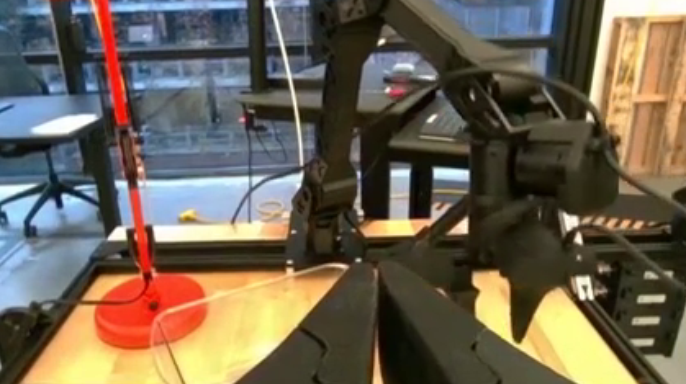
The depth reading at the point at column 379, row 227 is 97.3 centimeters.
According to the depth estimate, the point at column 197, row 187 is 334.9 centimeters from the camera.
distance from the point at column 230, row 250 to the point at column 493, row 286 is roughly 42.3 centimeters
